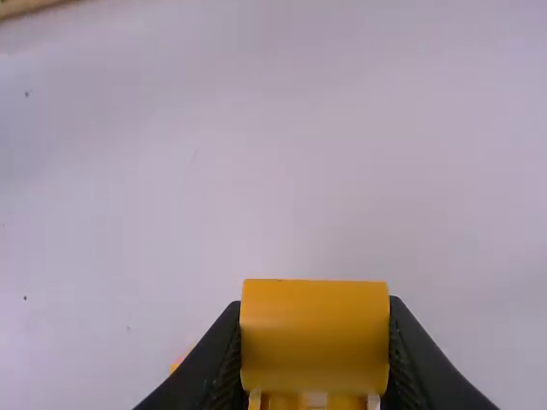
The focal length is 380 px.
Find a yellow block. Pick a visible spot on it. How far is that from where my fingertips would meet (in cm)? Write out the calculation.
Where the fingertips would meet: at (312, 321), depth ~ 9.5 cm
Yellow block: at (314, 335), depth ~ 7.9 cm
Forward = object depth - fingertip depth = 7.9 - 9.5 = -1.6 cm
Right of the fingertips ~ 0.0 cm
Down from the fingertips ~ -0.3 cm
Distance = sqrt(forward**2 + right**2 + down**2) = sqrt((-1.6)**2 + 0.0**2 + (-0.3)**2) = 1.6 cm
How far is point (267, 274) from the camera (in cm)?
23.2
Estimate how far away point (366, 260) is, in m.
0.232
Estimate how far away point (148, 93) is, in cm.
26.6
